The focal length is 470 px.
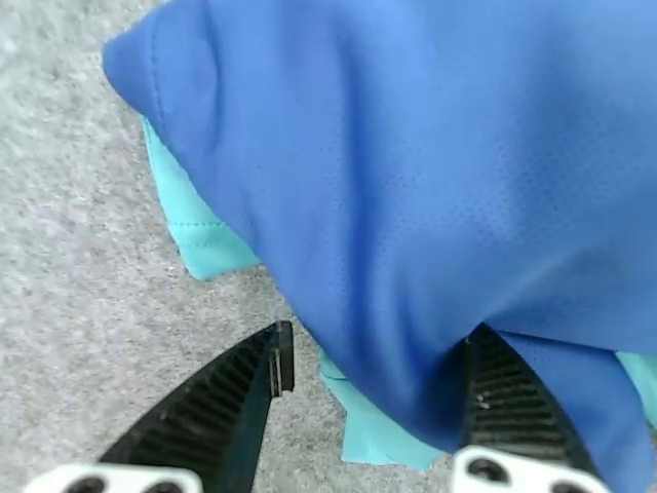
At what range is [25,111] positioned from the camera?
5.60 inches

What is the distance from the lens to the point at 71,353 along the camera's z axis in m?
0.165

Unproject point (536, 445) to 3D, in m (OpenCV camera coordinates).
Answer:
(0.037, 0.034, 0.079)

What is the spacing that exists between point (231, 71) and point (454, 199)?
61 millimetres

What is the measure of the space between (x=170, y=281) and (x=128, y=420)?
59 mm

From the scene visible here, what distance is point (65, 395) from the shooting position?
0.558 ft

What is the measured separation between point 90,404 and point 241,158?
11.6 cm

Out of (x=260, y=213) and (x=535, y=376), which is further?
(x=260, y=213)

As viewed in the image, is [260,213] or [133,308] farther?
[133,308]

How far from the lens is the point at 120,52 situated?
0.377 ft

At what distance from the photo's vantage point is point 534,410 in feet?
0.286

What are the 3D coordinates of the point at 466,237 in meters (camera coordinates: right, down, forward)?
(0.033, -0.001, 0.103)

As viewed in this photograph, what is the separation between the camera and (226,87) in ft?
0.372

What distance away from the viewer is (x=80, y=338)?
0.537 feet

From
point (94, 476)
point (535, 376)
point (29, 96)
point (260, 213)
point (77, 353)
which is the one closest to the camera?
point (94, 476)

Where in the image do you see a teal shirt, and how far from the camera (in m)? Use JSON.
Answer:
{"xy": [200, 231], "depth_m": 0.136}

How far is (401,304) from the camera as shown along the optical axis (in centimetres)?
11.1

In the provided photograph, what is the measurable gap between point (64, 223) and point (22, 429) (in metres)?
0.084

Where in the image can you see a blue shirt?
(411, 154)
